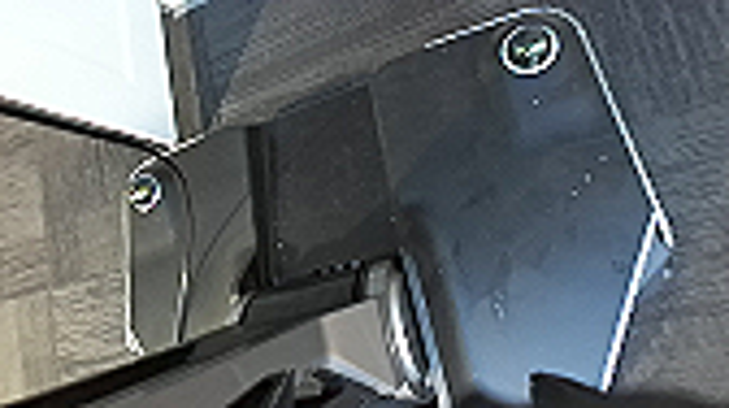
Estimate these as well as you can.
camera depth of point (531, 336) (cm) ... 36.8
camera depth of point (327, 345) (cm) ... 25.8
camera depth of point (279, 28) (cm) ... 82.3
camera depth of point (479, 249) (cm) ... 40.3
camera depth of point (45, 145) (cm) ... 104.3
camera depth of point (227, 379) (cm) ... 17.1
